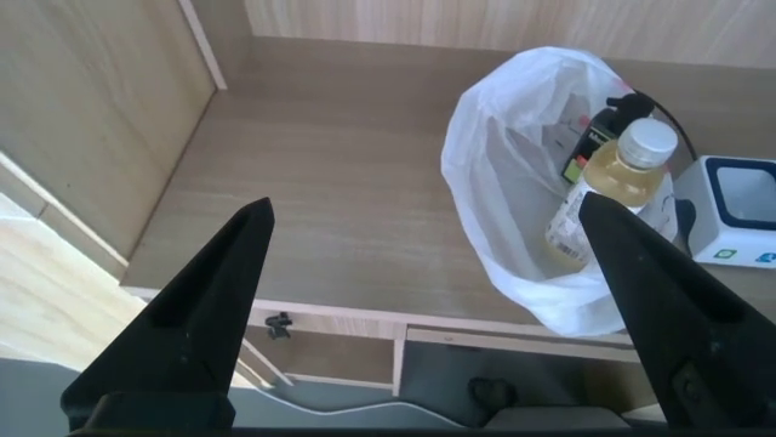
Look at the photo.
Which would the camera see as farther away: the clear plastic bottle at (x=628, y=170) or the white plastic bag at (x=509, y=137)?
The white plastic bag.
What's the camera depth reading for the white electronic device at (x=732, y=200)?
43.4cm.
